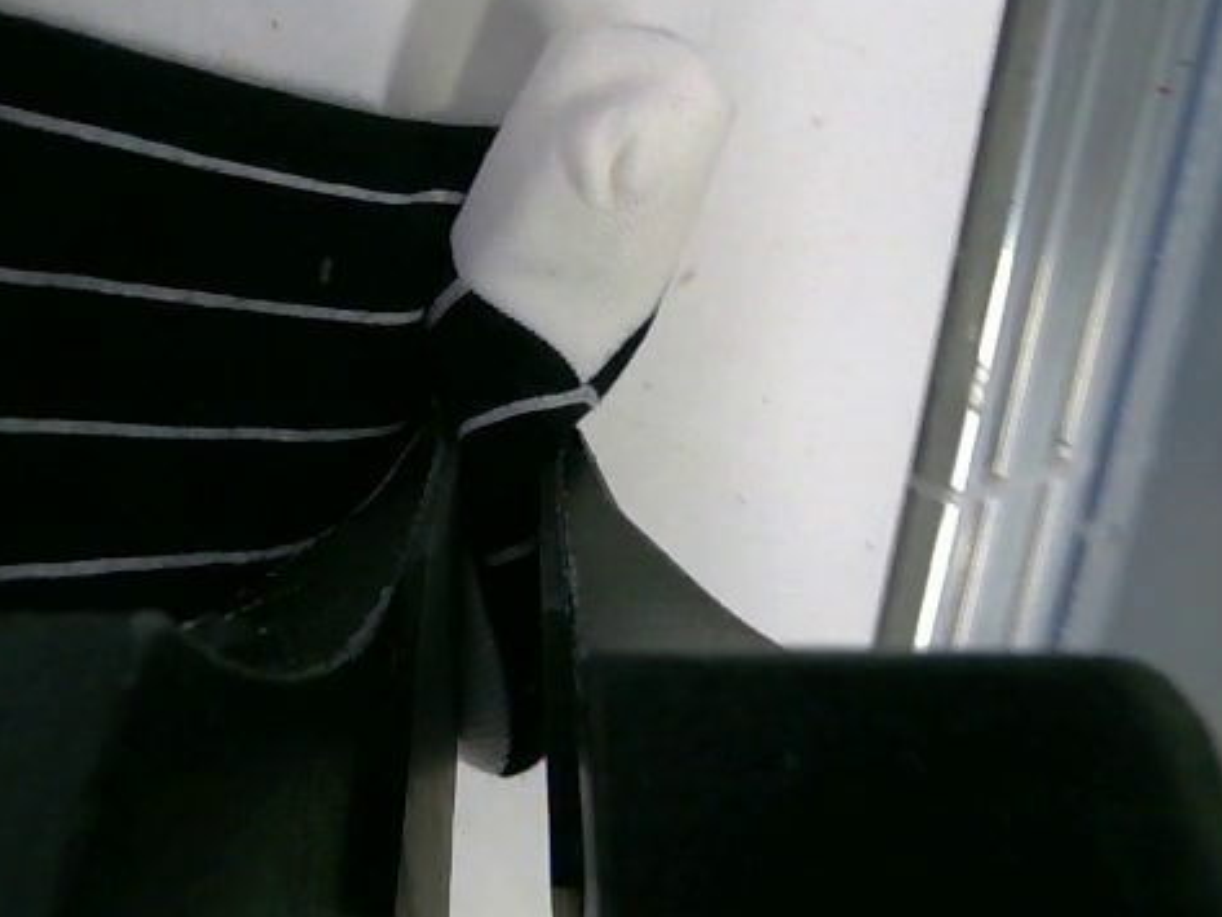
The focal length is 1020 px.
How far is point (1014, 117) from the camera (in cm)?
21.8
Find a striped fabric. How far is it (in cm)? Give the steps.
Location: (76, 298)
Opposite edges: (103, 599), (109, 46)
Size in the image = √((109 − 103)² + (599 − 46)²) = 553 px
True size ≈ 6.5 cm
Depth = focal length × true size ÷ size in the image = 1020 × 6.5 ÷ 553 = 12.0 cm
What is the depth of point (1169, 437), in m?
0.288
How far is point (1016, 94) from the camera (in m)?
0.216
